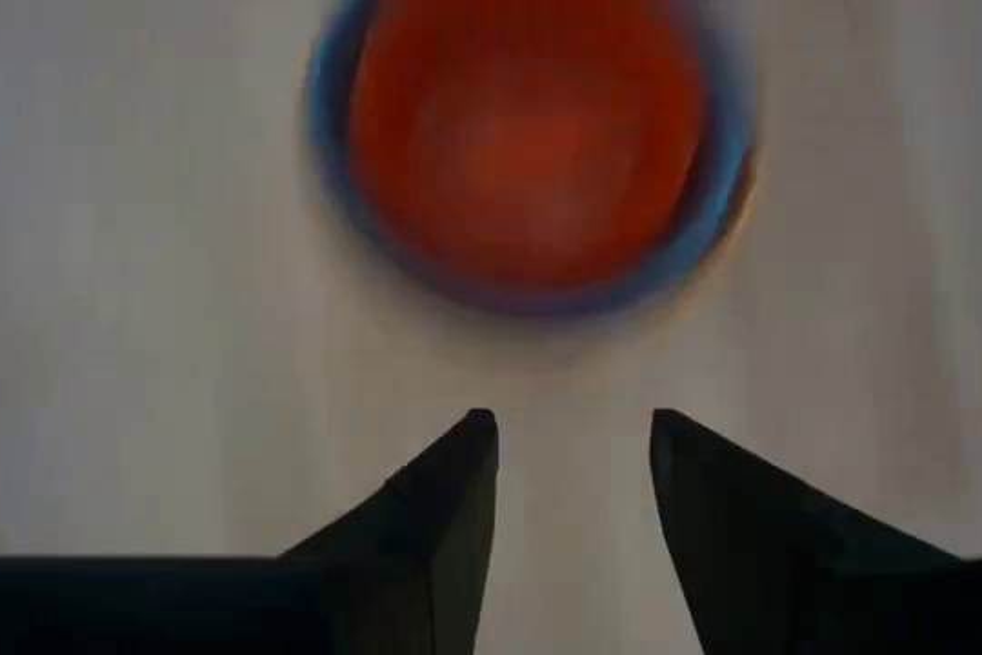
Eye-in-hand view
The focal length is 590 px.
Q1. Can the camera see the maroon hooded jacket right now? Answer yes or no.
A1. no

Q2. Where in the image do you see a red-orange bowl, and how far from the camera (in m)? Write NOT_FOUND for anything that's not in the picture.
A2. <524, 137>, 0.251 metres

